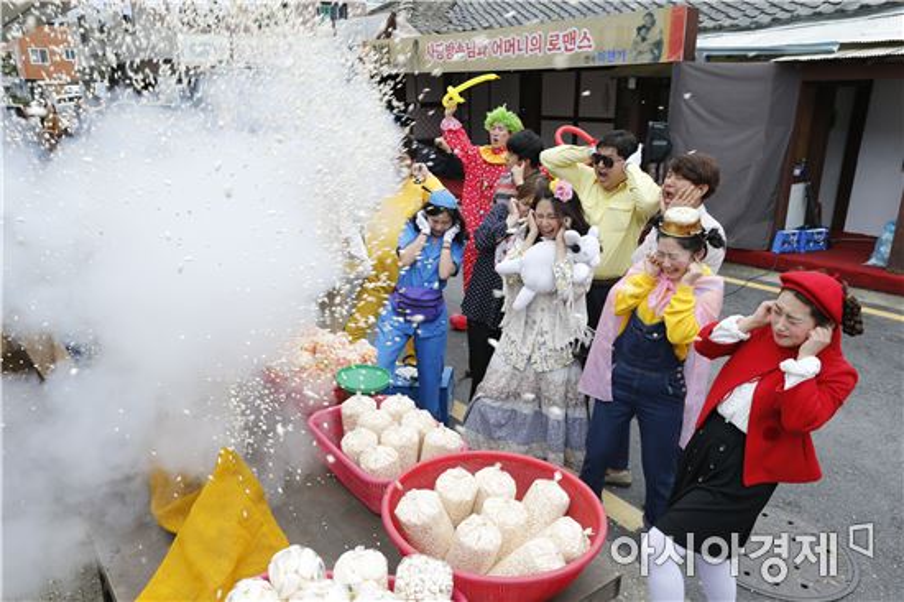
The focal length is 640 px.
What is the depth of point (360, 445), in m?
2.252
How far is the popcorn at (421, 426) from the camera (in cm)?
237.5
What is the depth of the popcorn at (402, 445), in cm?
224.4
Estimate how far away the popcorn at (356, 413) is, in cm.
242.8
